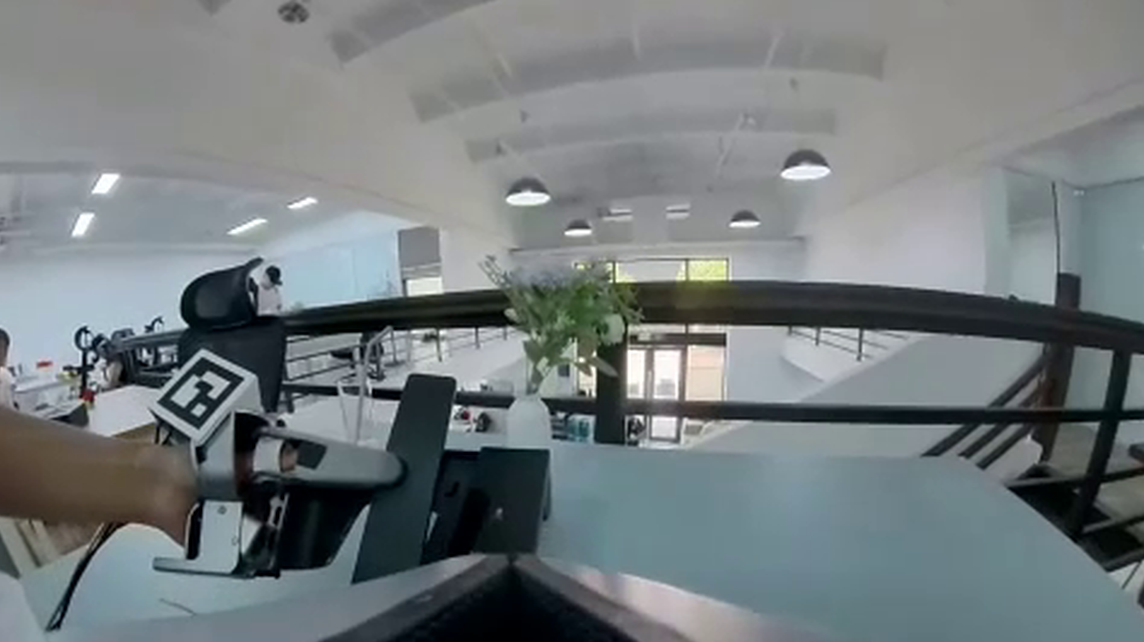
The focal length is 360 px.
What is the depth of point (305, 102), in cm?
297.1
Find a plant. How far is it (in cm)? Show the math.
Pixel: (565, 314)
Edge pixels: (517, 323), (630, 299)
Apparent span = sqrt((630 - 517)^2 + (323 - 299)^2) = 116 px
True span: about 14.9 cm
Depth = focal length * true span / apparent span = 360 * 14.9 / 116 = 46.2 cm
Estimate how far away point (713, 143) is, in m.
4.46
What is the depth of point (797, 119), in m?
3.54
